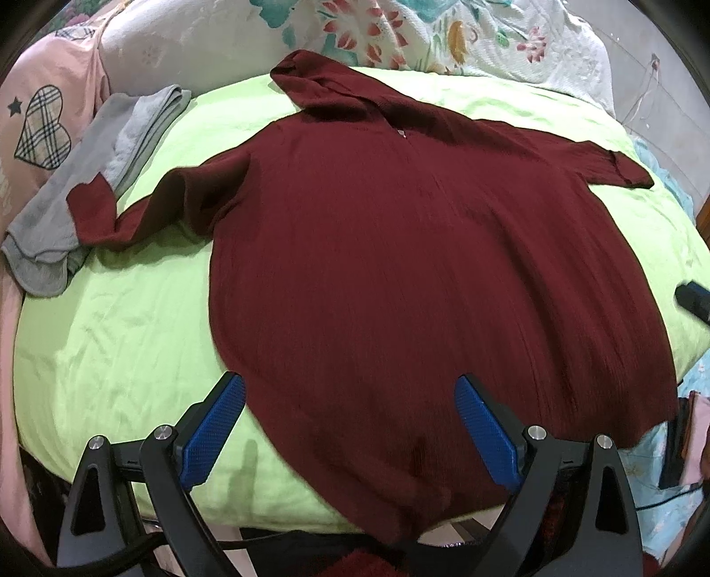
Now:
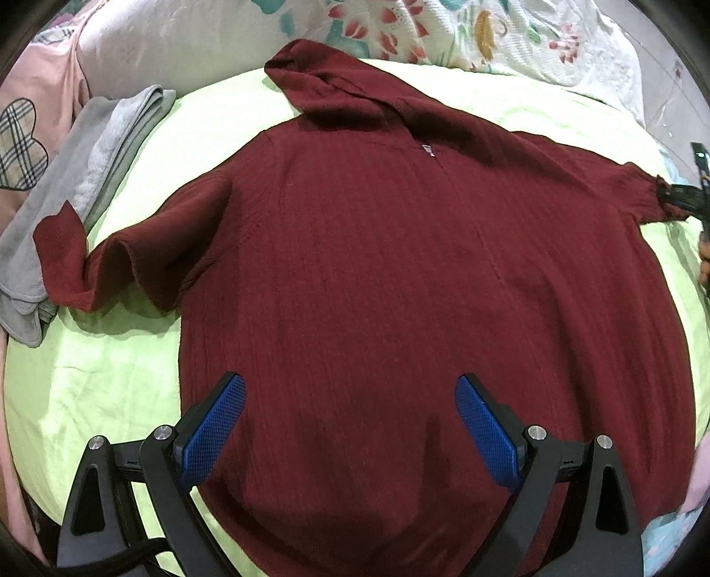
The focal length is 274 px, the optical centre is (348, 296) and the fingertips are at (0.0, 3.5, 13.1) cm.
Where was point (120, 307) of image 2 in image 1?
[153, 245]
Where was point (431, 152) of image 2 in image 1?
[404, 135]
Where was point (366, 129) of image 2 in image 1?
[353, 120]
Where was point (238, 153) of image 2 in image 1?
[253, 137]
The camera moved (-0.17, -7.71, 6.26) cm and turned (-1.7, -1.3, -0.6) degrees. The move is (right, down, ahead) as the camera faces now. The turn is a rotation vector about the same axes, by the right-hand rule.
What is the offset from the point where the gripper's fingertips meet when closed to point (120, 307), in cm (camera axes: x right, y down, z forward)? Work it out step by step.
Match in image 1: (153, 245)
Lens distortion: too large to triangulate
Depth by eye: about 18.8 cm
Right of the camera: about -21.0 cm
Down from the camera: about 1.0 cm
From the fingertips = (right, down, depth) - fingertips = (-21.0, 1.0, 18.8) - (0.0, 3.5, 13.1) = (-21.0, -2.5, 5.7) cm
Would the fingertips close on that exact spot? no
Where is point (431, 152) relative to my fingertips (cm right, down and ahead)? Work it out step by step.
Match in image 1: (404, 135)
Lens distortion: too large to triangulate
Depth by eye: about 25.2 cm
Right of the camera: about 8.9 cm
Down from the camera: about -15.2 cm
From the fingertips = (right, down, depth) - fingertips = (8.9, -15.2, 25.2) - (0.0, 3.5, 13.1) = (8.9, -18.7, 12.1) cm
Would the fingertips close on that exact spot? no
